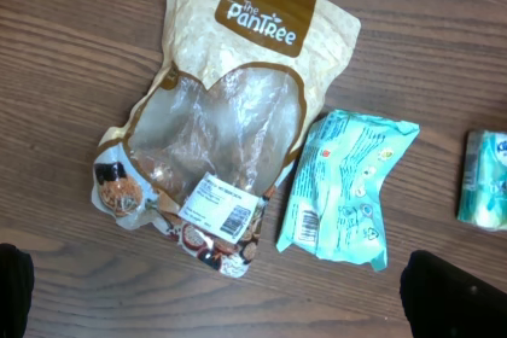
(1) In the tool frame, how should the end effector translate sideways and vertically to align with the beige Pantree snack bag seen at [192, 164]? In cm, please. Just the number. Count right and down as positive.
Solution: -1.4, 7.2
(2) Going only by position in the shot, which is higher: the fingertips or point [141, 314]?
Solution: the fingertips
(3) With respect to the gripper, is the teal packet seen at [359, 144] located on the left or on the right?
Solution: right
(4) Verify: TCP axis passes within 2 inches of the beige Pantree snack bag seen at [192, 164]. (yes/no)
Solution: no
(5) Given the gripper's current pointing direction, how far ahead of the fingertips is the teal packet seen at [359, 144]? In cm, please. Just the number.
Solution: 18.2
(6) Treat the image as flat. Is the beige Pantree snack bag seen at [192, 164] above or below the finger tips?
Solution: above
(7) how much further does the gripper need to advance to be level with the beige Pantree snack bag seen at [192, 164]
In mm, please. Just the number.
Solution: 166
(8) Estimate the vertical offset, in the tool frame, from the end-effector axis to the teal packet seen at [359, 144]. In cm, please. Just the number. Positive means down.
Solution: 6.4
